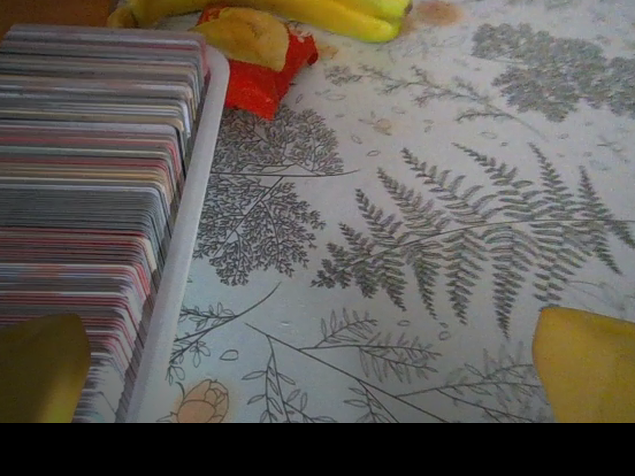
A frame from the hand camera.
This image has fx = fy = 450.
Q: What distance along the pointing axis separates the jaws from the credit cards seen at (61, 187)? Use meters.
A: 0.062m
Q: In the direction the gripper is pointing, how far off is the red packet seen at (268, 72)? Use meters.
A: 0.156m
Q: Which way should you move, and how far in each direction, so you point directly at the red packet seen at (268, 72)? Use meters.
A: 0.019m to the left, 0.017m up
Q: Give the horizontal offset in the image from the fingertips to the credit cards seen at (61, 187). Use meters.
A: 0.082m to the left
